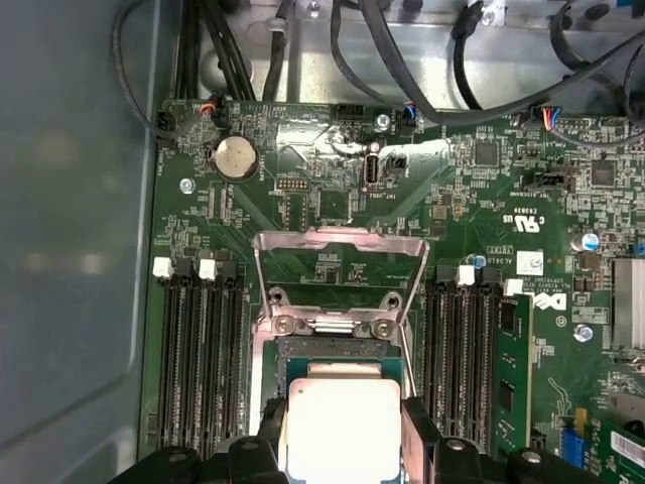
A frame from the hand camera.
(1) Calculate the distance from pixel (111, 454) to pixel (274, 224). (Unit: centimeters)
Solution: I'd say 12 centimeters.
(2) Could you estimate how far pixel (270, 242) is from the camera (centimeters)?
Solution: About 14 centimeters from the camera.
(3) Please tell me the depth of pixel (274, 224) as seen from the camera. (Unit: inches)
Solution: 8 inches or so.
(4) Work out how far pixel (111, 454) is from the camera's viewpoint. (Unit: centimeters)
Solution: The camera is 17 centimeters from pixel (111, 454).
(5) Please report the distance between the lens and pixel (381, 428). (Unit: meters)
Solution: Roughly 0.15 meters.
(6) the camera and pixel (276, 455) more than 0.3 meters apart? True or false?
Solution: False.
